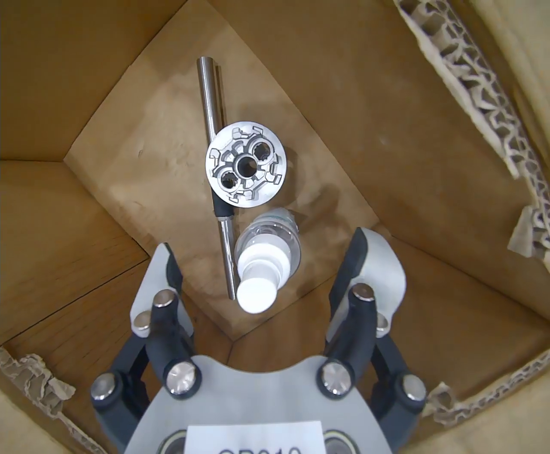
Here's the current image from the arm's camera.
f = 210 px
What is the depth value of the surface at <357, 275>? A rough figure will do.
8 cm
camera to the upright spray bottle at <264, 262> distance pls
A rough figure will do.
10 cm
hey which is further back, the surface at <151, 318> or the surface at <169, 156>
The surface at <169, 156>
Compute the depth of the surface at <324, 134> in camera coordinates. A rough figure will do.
17 cm
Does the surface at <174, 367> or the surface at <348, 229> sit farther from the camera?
The surface at <348, 229>
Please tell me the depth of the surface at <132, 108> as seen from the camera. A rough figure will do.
20 cm
